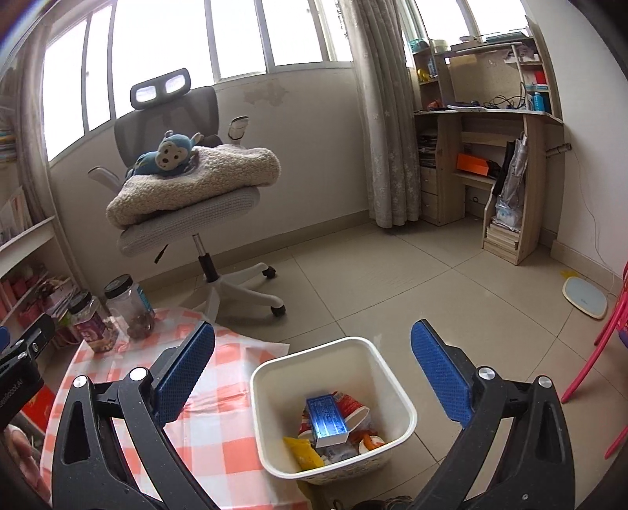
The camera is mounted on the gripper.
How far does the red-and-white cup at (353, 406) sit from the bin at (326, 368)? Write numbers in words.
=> ten centimetres
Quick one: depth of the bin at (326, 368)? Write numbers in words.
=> forty-two centimetres
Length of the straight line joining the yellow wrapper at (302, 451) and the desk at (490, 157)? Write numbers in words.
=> one hundred sixty-four centimetres
